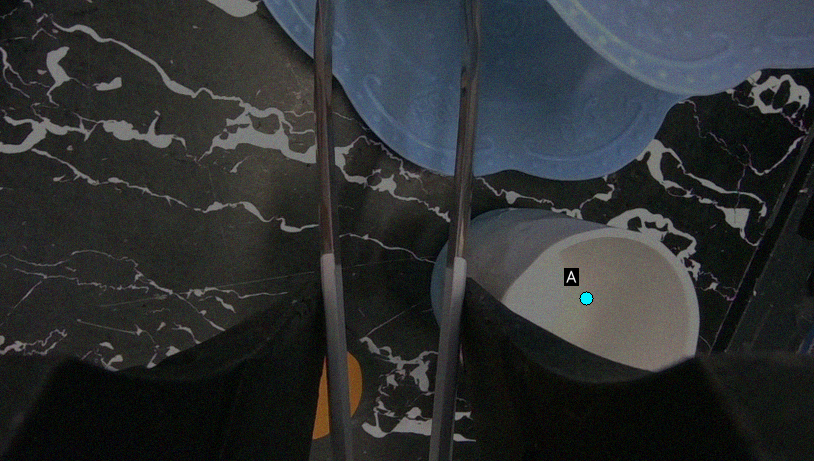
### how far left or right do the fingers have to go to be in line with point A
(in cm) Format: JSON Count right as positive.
{"right_cm": 9.5}

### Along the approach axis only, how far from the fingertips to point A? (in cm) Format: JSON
{"answer_cm": 2.5}

